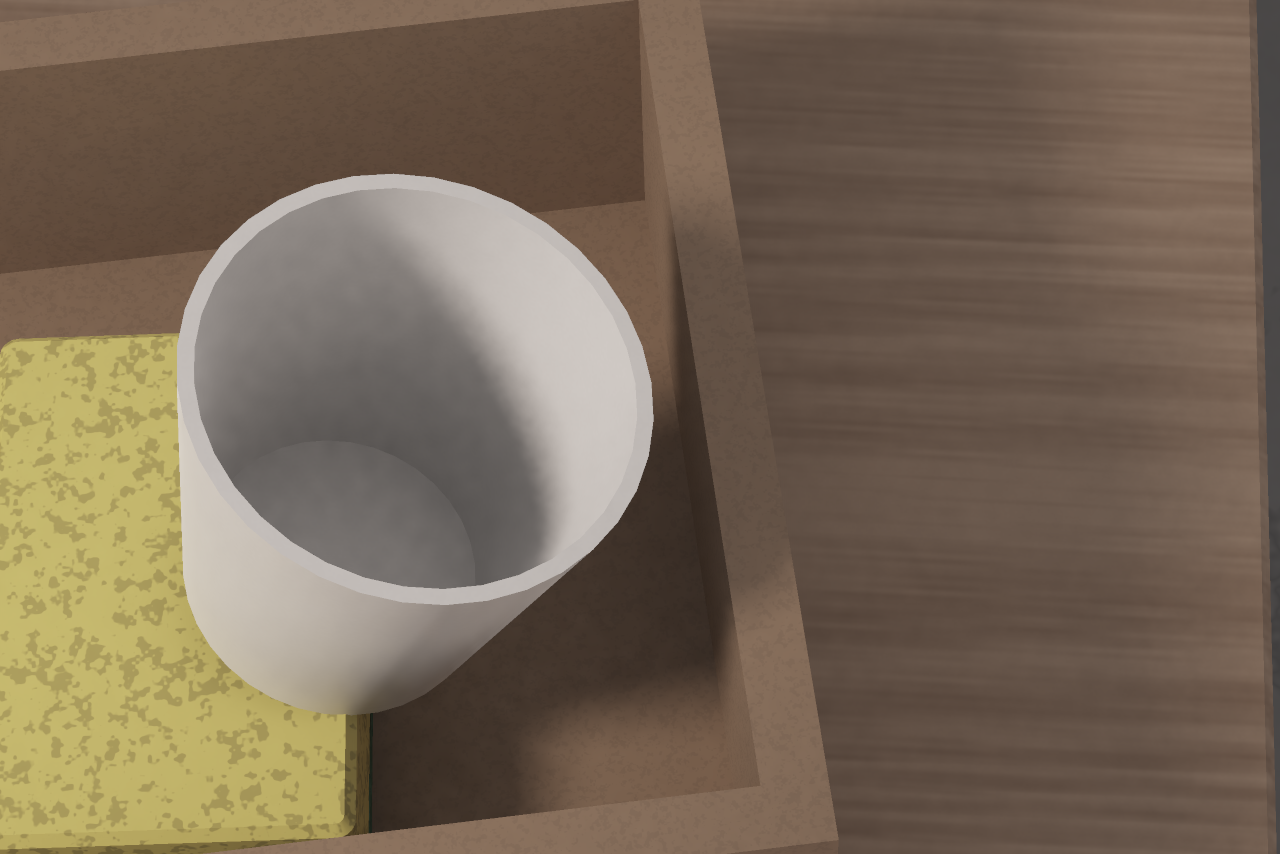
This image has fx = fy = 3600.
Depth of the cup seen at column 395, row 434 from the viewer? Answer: ~27.8 inches
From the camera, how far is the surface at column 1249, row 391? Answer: ~30.1 inches
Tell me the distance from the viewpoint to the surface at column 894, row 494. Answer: ~29.7 inches
